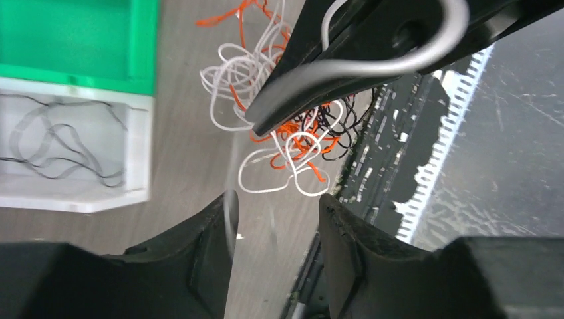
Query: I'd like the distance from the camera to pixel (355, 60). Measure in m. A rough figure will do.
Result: The depth is 0.09 m.
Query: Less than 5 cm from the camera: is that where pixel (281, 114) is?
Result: No
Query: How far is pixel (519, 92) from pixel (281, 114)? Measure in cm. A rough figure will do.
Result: It comes to 45 cm.
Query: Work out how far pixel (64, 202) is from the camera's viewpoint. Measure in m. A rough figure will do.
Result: Maybe 0.28 m.
